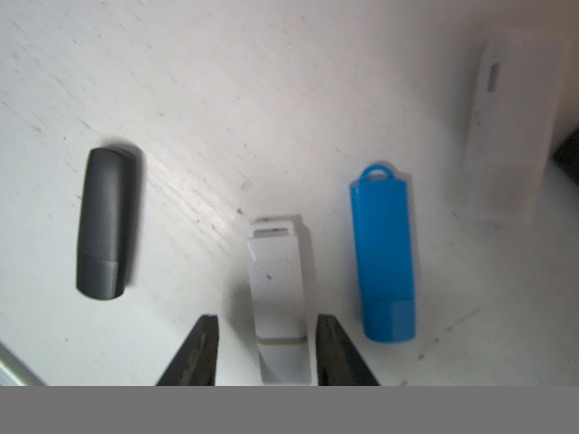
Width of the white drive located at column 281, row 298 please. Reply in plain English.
Measured across, the white drive located at column 281, row 298 comes to 1.9cm.
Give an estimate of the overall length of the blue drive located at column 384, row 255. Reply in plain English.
The object referred to as the blue drive located at column 384, row 255 is roughly 5.5cm long.
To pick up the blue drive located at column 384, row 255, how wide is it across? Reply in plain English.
Width-wise, the blue drive located at column 384, row 255 comes in at 1.7cm.
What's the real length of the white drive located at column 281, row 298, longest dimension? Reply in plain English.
Lengthwise, the white drive located at column 281, row 298 comes in at around 5.6cm.
